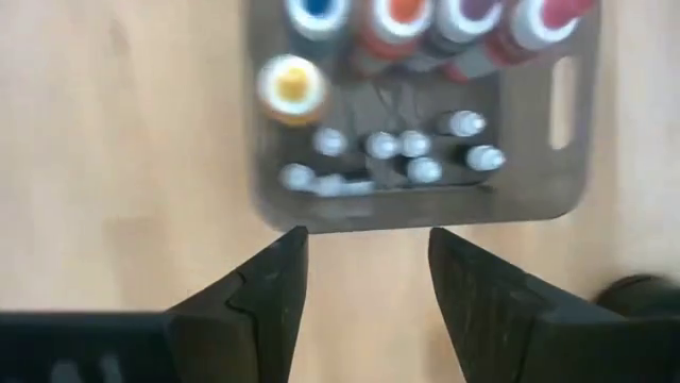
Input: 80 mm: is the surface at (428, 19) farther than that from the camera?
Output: Yes.
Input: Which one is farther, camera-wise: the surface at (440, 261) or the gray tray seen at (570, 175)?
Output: gray tray seen at (570, 175)
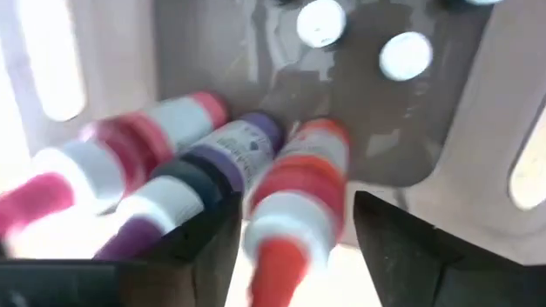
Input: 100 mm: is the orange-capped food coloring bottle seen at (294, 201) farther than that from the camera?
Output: No.
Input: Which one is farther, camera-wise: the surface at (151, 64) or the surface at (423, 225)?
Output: surface at (151, 64)
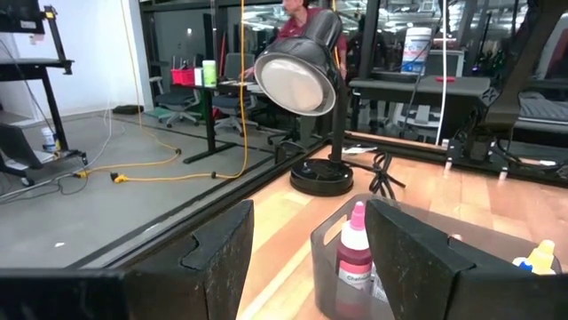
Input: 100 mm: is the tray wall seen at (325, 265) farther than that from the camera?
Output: Yes.
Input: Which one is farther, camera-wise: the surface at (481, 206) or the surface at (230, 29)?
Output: surface at (230, 29)
